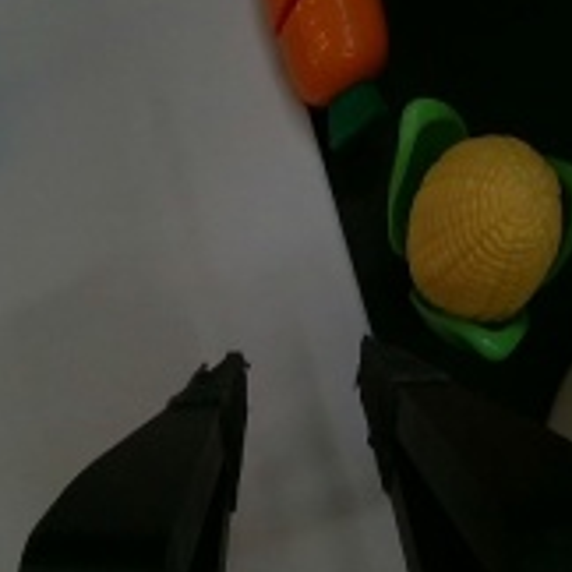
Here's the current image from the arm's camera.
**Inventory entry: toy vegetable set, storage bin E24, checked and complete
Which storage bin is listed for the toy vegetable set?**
The toy vegetable set is listed in storage bin E24.

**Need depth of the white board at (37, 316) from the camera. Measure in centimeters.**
approximately 19.8 centimetres

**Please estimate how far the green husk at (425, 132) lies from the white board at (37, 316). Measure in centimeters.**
approximately 14.1 centimetres

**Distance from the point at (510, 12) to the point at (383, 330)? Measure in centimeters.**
approximately 9.8 centimetres

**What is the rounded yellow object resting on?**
A black surface

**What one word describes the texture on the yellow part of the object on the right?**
Ridged

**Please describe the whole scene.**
Two dark gripper fingers reach in from the bottom over a plain white surface. To the right is a black area holding a yellow, corn-like toy with green leaves around it. A shiny orange object with a green end is partly visible at the top.

